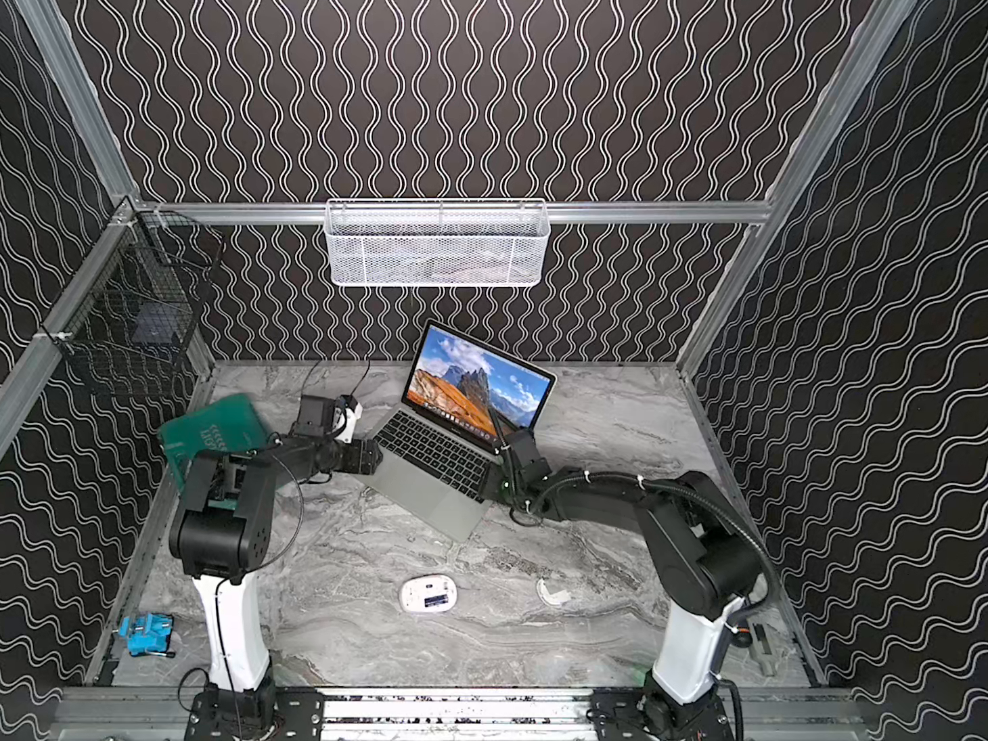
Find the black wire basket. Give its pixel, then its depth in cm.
(139, 307), 99.0 cm
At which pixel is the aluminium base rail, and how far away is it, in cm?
(342, 721), 76.8 cm
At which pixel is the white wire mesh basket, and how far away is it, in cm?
(419, 242), 104.2 cm
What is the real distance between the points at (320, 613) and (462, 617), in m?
0.242
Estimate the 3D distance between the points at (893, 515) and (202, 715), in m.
1.034
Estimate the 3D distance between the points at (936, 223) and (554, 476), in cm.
58.8
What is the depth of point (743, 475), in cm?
104.8
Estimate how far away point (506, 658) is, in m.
0.817
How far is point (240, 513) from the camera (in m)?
0.547
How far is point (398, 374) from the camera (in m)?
1.204
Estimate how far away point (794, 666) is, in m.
0.811
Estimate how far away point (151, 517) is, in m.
1.028
